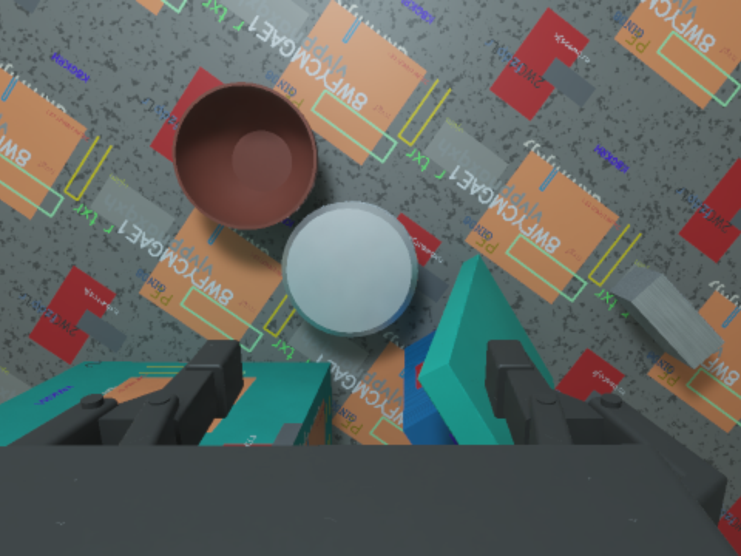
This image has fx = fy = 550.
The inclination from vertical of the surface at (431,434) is 90°.
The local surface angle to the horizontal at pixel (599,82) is 0°.
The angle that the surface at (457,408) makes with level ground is 13°.
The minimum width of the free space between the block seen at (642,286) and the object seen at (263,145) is 206 mm.
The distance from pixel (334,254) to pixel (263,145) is 90 mm.
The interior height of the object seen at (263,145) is 39 mm.
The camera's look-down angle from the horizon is 81°.
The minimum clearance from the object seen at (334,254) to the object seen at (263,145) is 6 mm.
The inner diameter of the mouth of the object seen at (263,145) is 81 mm.
